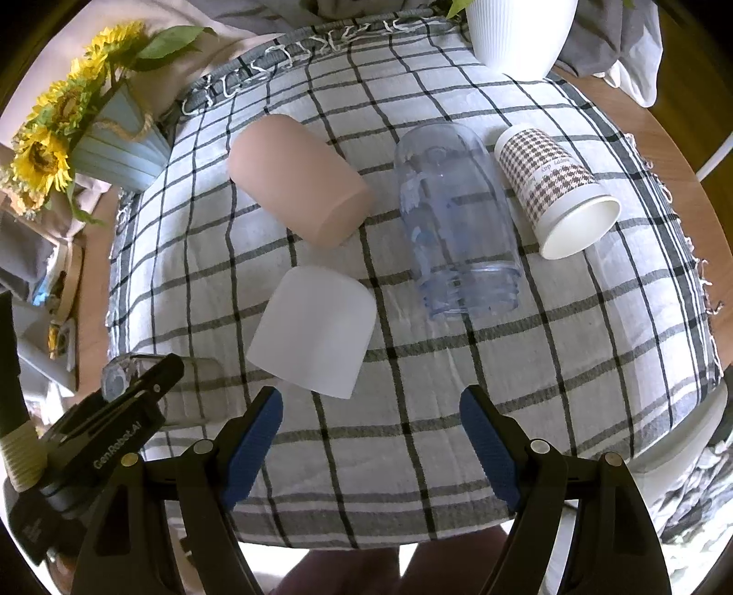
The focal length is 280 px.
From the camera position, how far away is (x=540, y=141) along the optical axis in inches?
5.57

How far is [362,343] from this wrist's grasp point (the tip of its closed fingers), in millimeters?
34

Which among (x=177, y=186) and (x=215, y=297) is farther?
(x=177, y=186)

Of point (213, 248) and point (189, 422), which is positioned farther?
point (213, 248)

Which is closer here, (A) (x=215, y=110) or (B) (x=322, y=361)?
(B) (x=322, y=361)

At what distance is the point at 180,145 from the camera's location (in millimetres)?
297

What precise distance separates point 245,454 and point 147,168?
1.403ft

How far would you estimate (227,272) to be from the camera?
0.23m

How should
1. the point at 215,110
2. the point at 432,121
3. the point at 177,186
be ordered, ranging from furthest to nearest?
the point at 215,110, the point at 177,186, the point at 432,121

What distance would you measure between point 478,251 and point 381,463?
0.480ft

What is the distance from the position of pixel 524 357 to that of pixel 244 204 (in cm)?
27.1

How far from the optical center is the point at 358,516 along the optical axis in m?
0.17

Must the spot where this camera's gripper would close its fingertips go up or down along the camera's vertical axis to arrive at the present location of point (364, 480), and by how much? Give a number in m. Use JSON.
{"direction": "down", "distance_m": 0.079}

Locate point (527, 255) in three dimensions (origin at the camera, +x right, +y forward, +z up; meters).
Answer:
(0.115, 0.182, 0.044)

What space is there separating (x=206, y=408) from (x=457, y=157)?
256mm

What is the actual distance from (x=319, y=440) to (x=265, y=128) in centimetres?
22.8

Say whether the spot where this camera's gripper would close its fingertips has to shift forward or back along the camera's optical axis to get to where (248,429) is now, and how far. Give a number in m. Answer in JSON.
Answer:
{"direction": "back", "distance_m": 0.051}

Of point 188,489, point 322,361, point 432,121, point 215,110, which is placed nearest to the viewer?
point 188,489

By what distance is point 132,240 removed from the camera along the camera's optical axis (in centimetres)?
27.3

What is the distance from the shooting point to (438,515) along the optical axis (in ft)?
0.52

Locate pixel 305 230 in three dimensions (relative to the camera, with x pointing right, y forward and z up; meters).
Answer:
(-0.042, 0.174, 0.054)

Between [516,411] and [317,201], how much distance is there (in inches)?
7.37

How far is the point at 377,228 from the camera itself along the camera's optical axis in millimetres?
207

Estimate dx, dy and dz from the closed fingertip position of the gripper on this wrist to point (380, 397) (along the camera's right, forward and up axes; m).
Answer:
(0.006, 0.054, -0.019)

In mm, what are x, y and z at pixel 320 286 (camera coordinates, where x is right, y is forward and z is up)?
(-27, 146, 15)

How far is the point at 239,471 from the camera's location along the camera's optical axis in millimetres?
67

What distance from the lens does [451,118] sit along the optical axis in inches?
8.57
